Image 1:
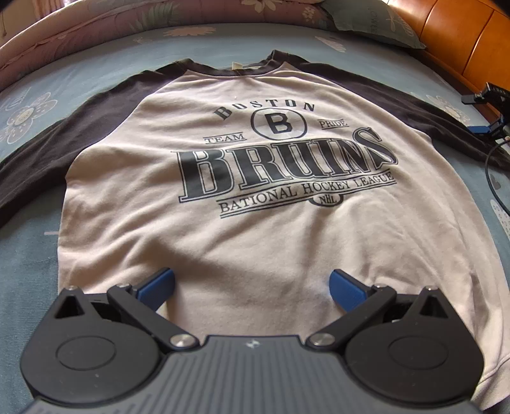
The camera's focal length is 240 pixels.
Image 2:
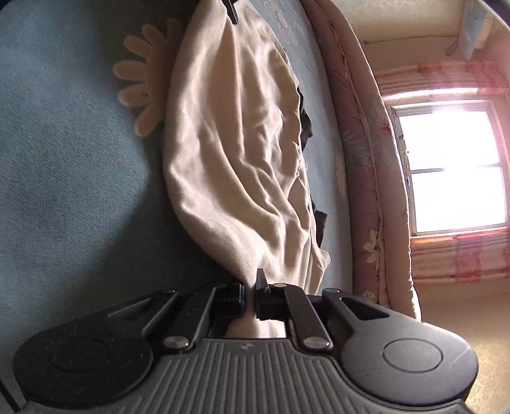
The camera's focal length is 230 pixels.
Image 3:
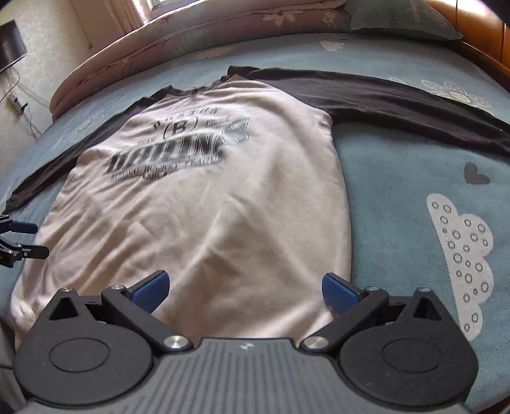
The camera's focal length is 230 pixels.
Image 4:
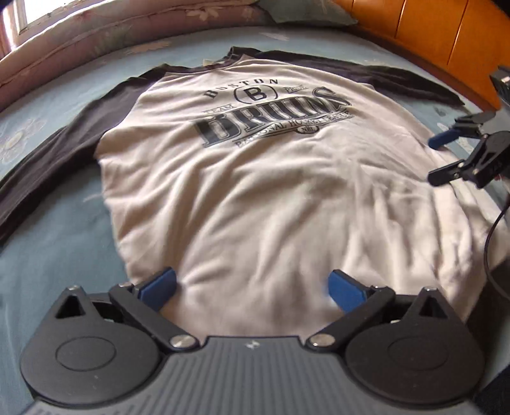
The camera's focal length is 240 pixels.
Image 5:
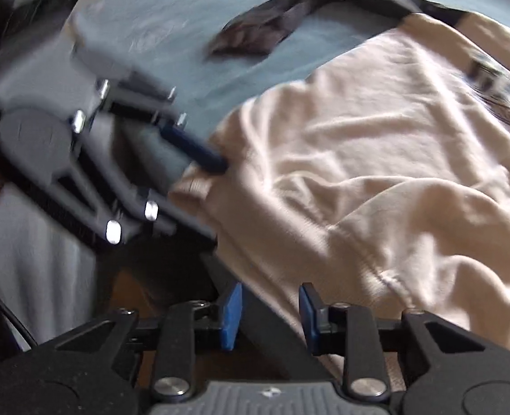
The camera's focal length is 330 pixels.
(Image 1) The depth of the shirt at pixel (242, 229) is 7 inches.
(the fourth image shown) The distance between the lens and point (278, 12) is 26 inches.
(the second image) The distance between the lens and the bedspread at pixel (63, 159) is 4 inches.
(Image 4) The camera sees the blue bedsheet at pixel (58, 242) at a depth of 6 inches.
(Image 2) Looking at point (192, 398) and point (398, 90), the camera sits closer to point (192, 398).
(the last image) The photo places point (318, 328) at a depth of 4 inches.
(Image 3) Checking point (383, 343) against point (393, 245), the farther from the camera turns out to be point (393, 245).
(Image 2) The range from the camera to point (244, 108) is 8 inches.
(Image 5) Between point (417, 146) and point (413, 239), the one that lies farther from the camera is point (417, 146).
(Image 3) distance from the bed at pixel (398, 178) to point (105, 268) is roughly 12 inches
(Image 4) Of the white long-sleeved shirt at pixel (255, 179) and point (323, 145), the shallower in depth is the white long-sleeved shirt at pixel (255, 179).
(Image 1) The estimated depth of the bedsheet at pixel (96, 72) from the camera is 13 inches.
